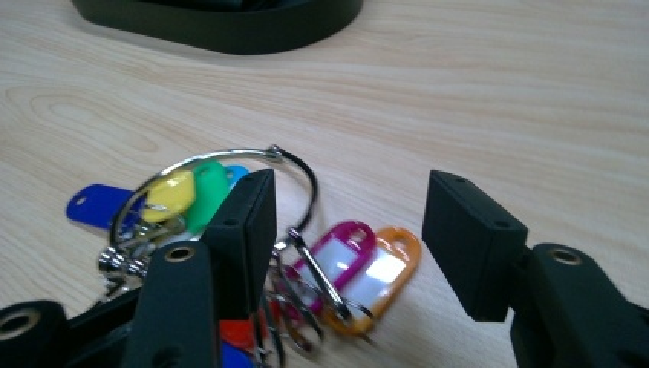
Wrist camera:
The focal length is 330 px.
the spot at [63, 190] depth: 17.2 centimeters.
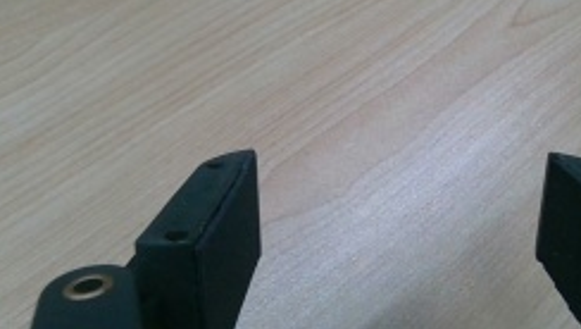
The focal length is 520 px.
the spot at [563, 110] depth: 15.9 centimeters.
